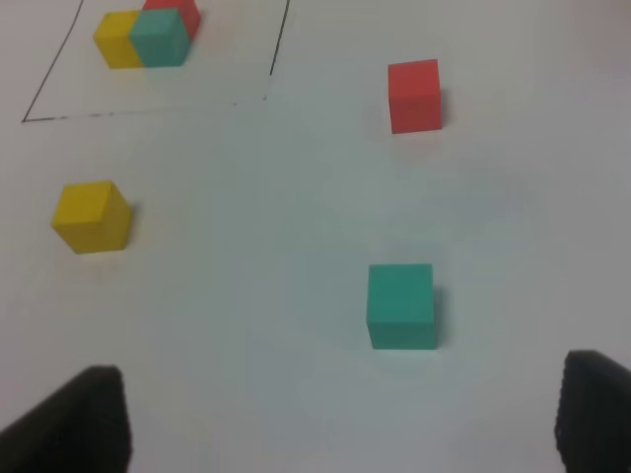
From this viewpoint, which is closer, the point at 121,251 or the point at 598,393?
the point at 598,393

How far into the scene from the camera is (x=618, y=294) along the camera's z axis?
382 millimetres

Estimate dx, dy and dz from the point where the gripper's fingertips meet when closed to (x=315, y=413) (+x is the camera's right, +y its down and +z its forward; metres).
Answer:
(-0.003, 0.077, 0.252)

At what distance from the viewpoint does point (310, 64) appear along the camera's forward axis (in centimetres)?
57.6

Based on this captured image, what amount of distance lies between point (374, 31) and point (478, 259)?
0.284 metres

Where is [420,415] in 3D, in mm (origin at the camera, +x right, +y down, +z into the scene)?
(65, 105, 359)

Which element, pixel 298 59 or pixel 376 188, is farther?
pixel 298 59

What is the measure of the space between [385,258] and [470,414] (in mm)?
124

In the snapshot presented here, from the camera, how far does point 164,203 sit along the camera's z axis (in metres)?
0.502

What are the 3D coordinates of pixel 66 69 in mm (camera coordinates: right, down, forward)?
(-264, -183, 643)

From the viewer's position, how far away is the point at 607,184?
1.416 ft

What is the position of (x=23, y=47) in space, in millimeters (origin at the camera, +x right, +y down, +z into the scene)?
(-332, -220, 686)

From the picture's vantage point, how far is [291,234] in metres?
0.459

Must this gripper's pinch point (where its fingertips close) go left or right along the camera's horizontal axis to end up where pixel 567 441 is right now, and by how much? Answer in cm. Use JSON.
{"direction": "right", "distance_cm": 4.4}

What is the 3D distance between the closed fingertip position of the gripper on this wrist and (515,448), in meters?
0.260

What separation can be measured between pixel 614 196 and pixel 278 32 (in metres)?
0.363

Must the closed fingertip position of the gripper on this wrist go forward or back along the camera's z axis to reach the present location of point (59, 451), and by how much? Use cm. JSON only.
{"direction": "back", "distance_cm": 2.6}

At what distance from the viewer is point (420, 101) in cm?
47.0

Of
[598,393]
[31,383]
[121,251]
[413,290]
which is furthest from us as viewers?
[121,251]

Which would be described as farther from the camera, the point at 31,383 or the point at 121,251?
the point at 121,251

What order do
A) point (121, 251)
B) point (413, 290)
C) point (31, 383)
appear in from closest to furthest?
point (413, 290) < point (31, 383) < point (121, 251)

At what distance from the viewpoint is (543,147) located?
0.463 meters

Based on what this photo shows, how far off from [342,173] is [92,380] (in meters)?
0.391

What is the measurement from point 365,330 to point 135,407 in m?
0.161

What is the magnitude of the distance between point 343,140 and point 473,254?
15.7 cm

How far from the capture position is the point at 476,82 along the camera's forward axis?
0.518 meters

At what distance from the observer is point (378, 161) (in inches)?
19.14
